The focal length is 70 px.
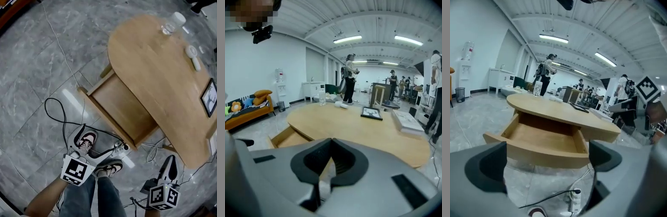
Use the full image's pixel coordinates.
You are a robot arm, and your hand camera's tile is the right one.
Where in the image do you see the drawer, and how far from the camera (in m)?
(543, 141), 0.283 m

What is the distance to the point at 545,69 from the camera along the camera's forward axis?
1.728 m

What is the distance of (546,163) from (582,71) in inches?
242.25

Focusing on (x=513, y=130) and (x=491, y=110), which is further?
(x=491, y=110)

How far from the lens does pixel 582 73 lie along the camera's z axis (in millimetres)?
5161

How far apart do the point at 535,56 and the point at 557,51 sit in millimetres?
1926

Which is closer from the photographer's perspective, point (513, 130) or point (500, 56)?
point (513, 130)

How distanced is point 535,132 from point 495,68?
2.449 meters

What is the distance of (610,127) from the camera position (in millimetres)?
444

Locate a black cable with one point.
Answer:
(549,198)

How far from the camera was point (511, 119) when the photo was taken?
0.240 metres

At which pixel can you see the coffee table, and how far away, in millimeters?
(558, 110), 435 millimeters

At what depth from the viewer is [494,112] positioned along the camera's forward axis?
2.624 feet

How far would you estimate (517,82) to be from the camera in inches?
106.26

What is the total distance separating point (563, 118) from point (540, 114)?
0.380 ft

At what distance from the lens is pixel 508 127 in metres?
0.212

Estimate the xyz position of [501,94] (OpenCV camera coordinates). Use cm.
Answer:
(-183.3, -48.5, 169.7)

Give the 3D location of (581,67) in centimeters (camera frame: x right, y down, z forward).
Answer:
(185.6, -316.0, 476.9)

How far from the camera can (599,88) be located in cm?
565.0

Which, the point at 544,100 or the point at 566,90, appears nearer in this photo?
the point at 544,100

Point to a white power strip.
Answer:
[575, 201]
